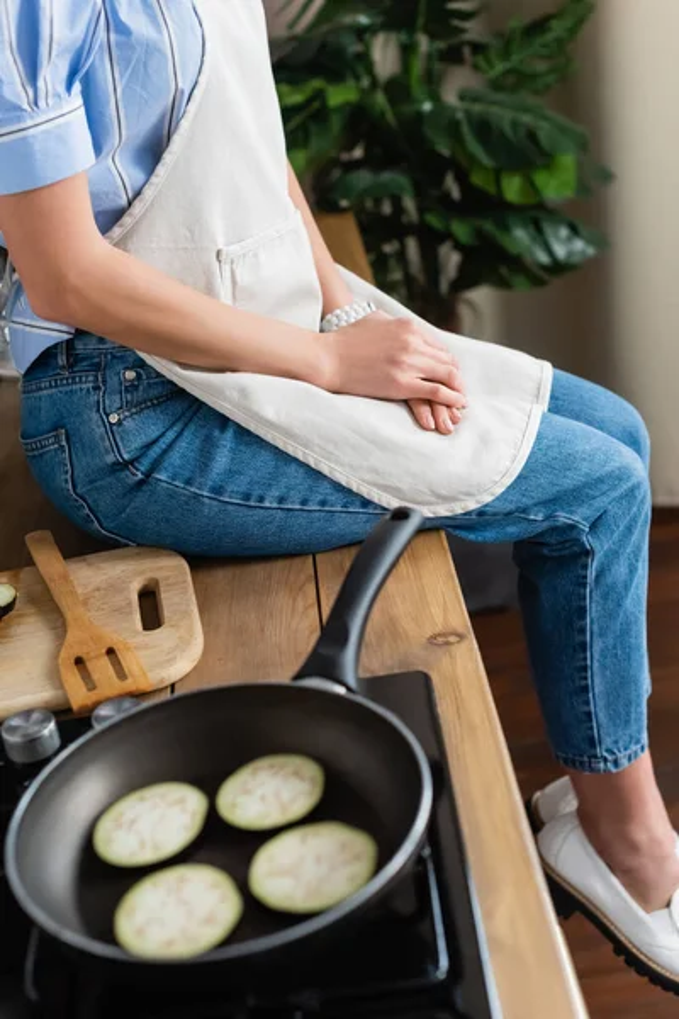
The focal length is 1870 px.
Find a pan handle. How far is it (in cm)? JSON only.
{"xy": [360, 600], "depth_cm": 149.4}
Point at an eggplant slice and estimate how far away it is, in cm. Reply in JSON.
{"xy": [179, 912], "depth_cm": 133.1}
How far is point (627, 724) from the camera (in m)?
2.022
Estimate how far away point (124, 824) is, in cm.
141.8
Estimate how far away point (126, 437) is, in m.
1.885
